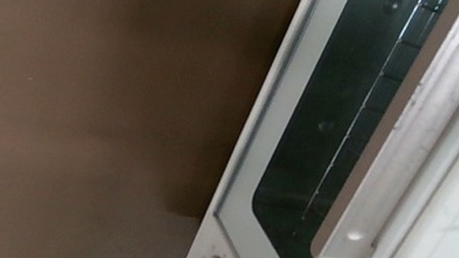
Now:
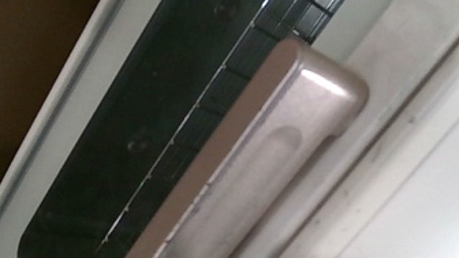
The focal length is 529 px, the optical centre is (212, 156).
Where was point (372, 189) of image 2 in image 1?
out of view
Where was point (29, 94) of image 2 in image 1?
[242, 94]
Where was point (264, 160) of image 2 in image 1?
[456, 64]
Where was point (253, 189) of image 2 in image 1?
[450, 86]
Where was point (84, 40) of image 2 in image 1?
[286, 42]
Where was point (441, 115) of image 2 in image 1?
out of view
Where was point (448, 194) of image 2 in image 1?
out of view
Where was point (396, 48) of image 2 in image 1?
out of view
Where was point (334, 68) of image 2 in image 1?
out of view
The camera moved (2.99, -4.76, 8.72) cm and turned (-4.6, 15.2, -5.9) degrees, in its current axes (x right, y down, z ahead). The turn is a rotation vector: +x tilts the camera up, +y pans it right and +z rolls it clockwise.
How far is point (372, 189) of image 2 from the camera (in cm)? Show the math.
In image 1: out of view, so can't triangulate
Depth: about 13.7 cm
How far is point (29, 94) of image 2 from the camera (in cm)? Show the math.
In image 1: (242, 94)
Lens distortion: small
With the camera's turn undone = (242, 94) rotated by (4.6, -15.2, 5.9) degrees = (108, 45)
Shift in x = 108 - 29 = 79 px
Pixels from centre = 108 - 212 = -104 px
Depth = (focal length * move right - pixels from centre * move ahead) / shift = (529 * 2.99 - (-104) * 8.72) / 79 = (1581.71 - (-906.88)) / 79 = 2488.59 / 79 = 31.5 cm
